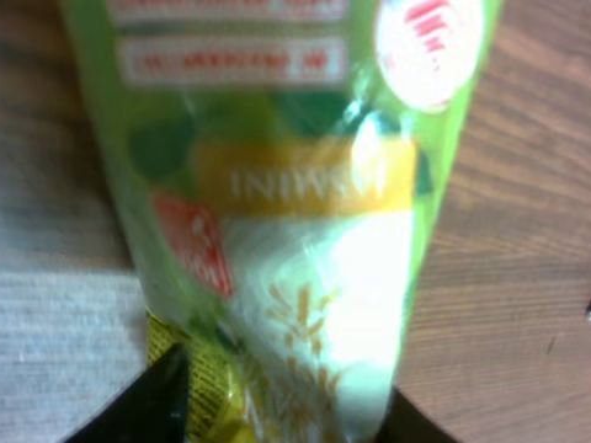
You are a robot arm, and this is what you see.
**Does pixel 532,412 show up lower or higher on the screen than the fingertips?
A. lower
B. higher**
A. lower

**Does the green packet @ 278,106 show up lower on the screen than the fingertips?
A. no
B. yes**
A. no

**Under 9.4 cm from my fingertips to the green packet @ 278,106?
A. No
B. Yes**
B. Yes

